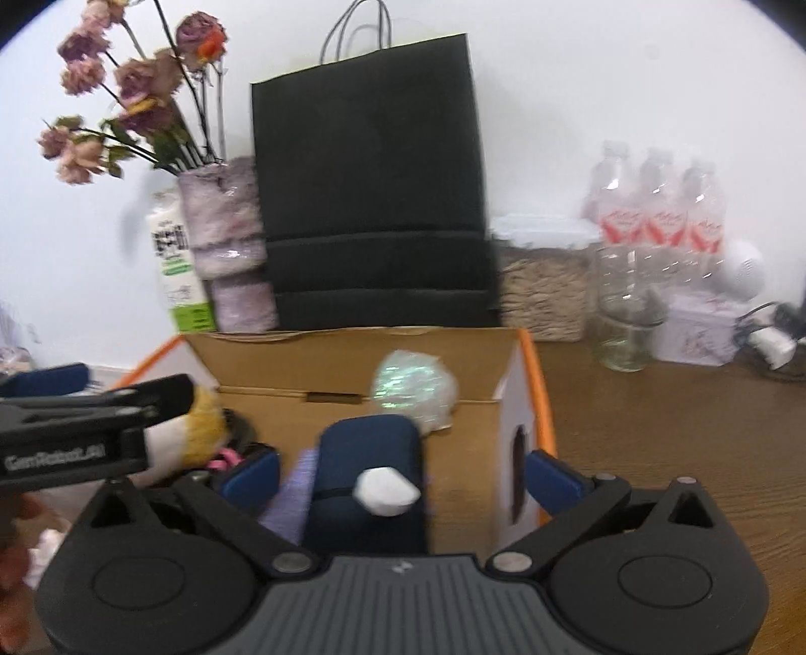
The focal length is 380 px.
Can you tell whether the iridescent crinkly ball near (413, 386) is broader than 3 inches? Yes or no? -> No
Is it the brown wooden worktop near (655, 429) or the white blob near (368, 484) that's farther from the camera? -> brown wooden worktop
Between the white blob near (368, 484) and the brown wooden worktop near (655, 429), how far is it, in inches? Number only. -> 9.2
